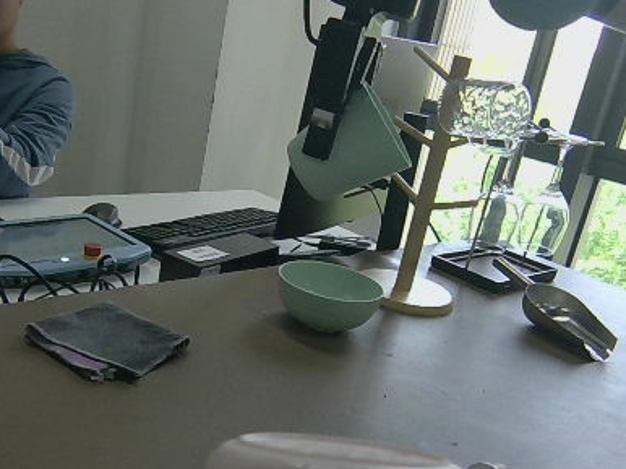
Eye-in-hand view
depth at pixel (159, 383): 0.710 m
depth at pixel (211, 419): 0.664 m
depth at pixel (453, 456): 0.689 m
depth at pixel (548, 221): 1.444 m
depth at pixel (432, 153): 1.067 m
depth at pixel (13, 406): 0.615 m
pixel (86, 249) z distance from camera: 1.207 m
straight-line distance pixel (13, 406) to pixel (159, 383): 0.142 m
